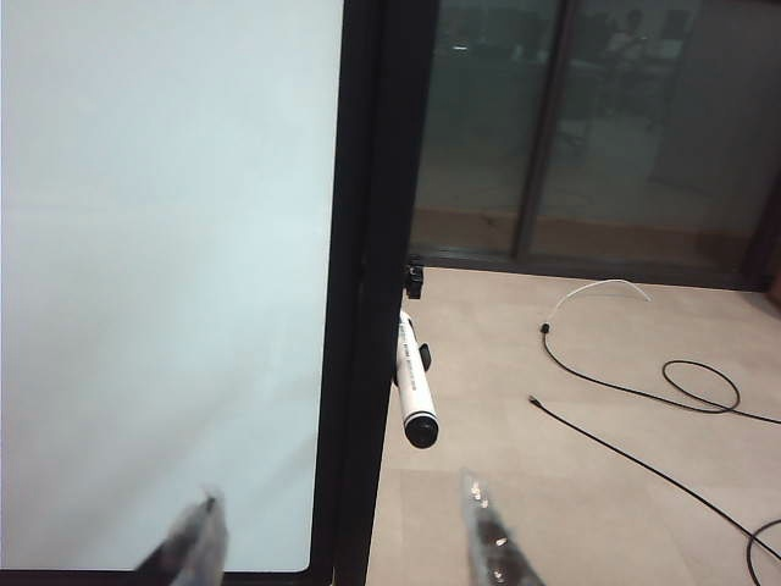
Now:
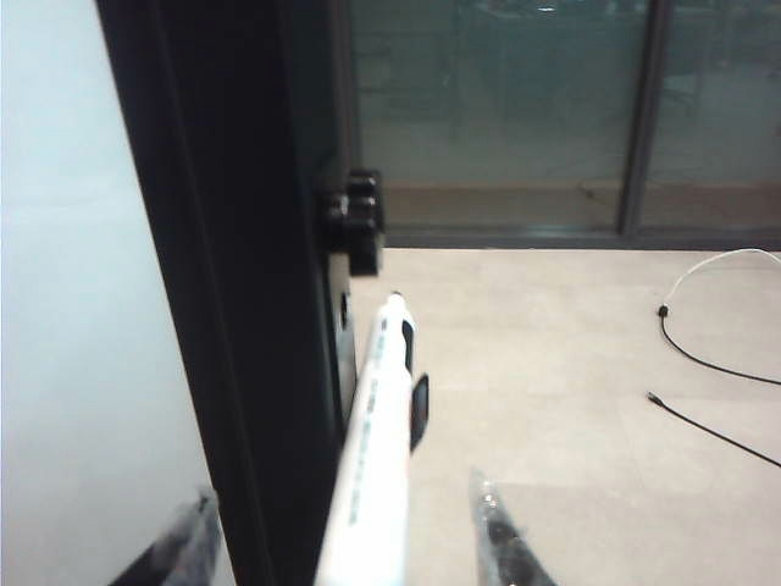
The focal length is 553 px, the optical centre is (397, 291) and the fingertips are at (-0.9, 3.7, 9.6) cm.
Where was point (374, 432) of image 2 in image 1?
[412, 363]
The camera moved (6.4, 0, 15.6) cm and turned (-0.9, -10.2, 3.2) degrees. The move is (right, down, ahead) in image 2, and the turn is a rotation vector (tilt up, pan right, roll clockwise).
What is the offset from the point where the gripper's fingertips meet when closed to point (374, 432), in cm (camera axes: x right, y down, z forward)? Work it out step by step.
In image 1: (412, 363)
Lens distortion: small
With the camera's turn undone = (412, 363) rotated by (0.9, 10.2, -3.2) degrees = (516, 352)
Parallax in x = 516 - 374 = 142 px
Pixels from centre = 516 - 397 = 119 px
Depth = (focal length * move right - pixels from centre * move ahead) / parallax = (553 * 6.4 - 119 * 15.6) / 142 = (3539.2 - 1856.4) / 142 = 1682.8 / 142 = 11.9 cm
Right of the camera = (x - centre x) * depth / focal length = (374 - 397) * 11.9 / 553 = -0.5 cm
Down from the camera = (y - centre y) * depth / focal length = (432 - 291) * 11.9 / 553 = 3.0 cm
From the fingertips = (right, down, depth) - fingertips = (-0.5, 3.0, 11.9) - (-0.9, 3.7, 9.6) = (0.4, -0.7, 2.3) cm
Between the fingers? no
